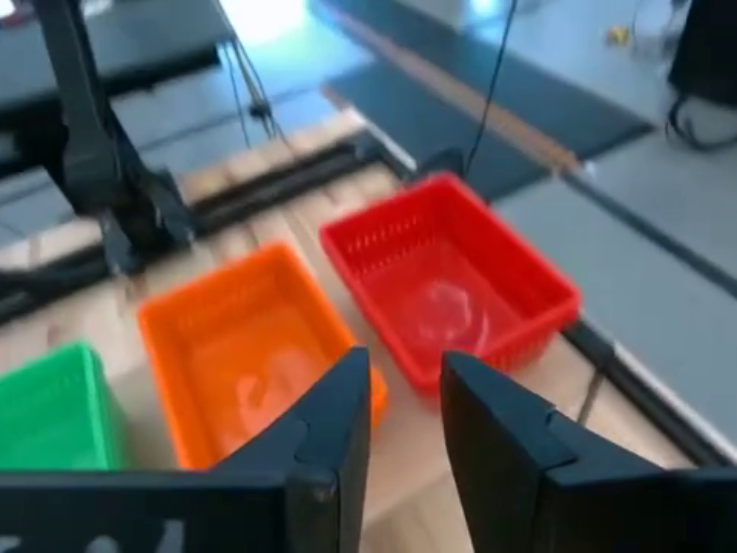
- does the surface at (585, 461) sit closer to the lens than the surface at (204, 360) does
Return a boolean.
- true
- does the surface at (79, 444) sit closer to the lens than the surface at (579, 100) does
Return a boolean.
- true
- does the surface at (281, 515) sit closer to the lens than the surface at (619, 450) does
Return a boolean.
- true
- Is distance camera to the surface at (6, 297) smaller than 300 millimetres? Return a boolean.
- false
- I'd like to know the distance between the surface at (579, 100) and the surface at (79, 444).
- 2617 millimetres
